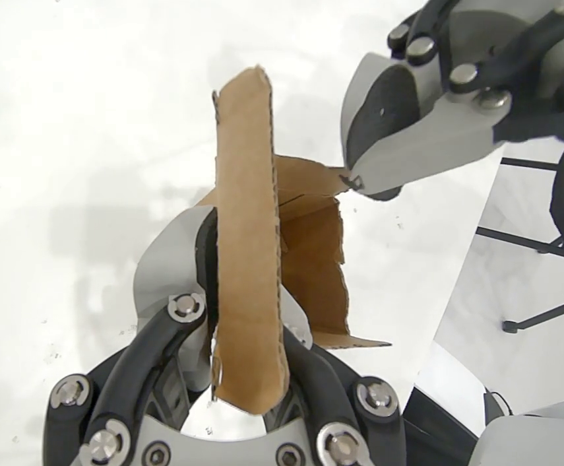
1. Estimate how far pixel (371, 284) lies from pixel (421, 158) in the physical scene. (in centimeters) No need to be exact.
20
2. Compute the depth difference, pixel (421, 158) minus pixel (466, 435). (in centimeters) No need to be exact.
-67
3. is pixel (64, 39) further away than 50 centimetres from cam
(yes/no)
No.
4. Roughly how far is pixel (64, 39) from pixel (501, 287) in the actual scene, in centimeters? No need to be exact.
183
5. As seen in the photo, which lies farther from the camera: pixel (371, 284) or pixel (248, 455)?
pixel (371, 284)
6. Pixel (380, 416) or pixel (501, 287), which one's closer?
pixel (380, 416)
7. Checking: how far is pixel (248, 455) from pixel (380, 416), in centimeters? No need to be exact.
3
